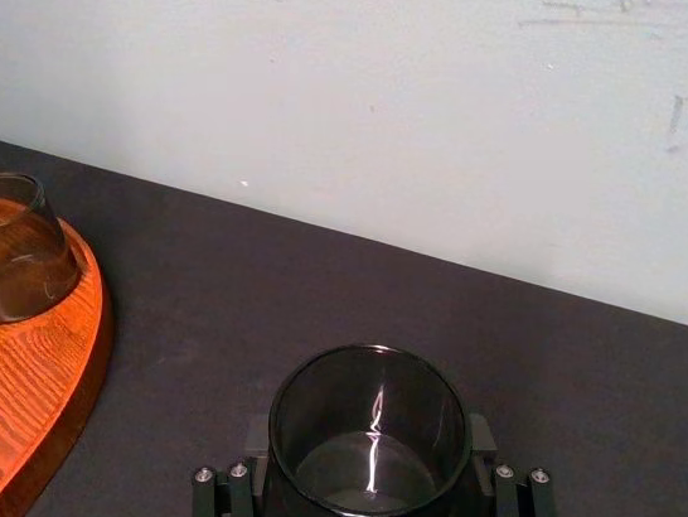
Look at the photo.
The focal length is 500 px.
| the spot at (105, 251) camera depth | 35 cm |
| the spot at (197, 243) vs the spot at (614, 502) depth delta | 15 cm |
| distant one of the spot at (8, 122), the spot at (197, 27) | the spot at (8, 122) |
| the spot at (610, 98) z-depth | 25 cm |
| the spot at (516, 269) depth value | 32 cm |
